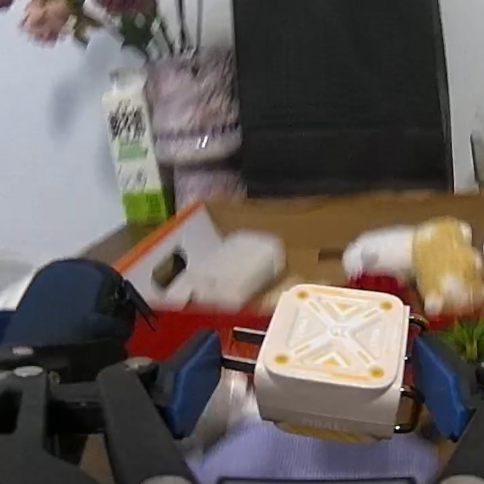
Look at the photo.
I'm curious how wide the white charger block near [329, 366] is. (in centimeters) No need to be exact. 4 centimeters
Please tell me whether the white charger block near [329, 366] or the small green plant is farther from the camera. The small green plant
